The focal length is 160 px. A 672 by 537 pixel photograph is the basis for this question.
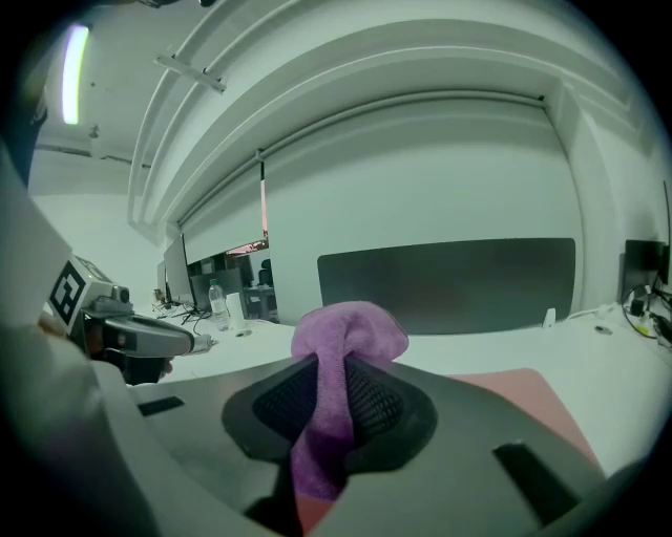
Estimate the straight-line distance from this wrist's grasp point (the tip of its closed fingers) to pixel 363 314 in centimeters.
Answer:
3.7

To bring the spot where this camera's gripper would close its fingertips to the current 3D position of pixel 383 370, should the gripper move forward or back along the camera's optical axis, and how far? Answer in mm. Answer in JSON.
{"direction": "back", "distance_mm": 29}

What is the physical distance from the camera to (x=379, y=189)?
622mm

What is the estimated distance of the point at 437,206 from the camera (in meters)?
0.541

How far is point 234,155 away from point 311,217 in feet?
2.436

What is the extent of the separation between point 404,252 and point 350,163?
553 mm

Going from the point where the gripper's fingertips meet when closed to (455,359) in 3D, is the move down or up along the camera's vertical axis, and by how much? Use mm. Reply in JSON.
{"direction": "down", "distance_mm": 133}

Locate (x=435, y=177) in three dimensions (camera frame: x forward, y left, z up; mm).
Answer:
(526, -404, 389)

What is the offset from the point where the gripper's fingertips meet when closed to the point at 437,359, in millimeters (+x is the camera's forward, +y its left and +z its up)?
(182, -230, -136)

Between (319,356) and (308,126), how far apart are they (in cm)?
104.7

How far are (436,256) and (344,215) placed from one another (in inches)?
18.29

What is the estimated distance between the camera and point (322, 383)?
0.098m

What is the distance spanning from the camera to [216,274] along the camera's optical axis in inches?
27.38

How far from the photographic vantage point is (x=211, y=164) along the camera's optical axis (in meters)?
0.809

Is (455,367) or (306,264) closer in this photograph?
(455,367)

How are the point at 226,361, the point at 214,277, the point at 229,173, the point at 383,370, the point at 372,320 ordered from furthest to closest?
the point at 229,173
the point at 214,277
the point at 226,361
the point at 372,320
the point at 383,370

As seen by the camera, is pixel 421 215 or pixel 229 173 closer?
pixel 421 215

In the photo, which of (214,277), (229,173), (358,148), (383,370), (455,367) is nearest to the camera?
(383,370)

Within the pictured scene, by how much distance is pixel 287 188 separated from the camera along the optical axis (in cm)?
80.7

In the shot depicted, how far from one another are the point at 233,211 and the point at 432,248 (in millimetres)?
1264

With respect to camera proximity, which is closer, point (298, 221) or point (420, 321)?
point (420, 321)

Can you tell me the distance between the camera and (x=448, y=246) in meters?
0.330

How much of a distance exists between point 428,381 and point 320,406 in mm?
79

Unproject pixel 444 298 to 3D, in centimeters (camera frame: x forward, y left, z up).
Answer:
(34.9, -27.2, -6.3)

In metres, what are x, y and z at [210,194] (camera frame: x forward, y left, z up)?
(1.103, 1.106, 0.698)

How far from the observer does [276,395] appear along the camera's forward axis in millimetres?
62

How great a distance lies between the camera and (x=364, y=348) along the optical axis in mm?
105
